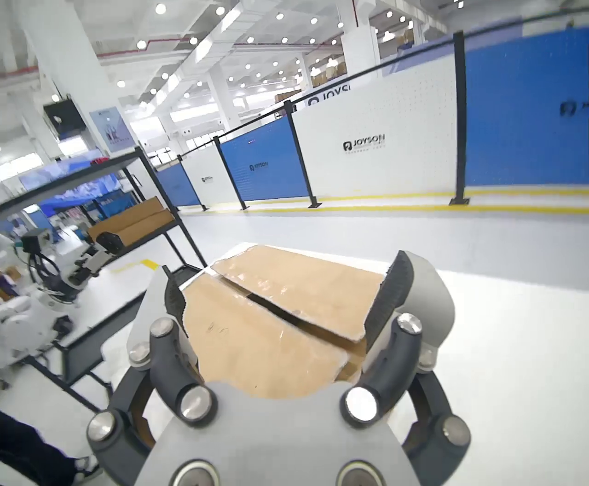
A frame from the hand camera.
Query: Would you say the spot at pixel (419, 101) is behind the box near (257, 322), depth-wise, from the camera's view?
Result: yes
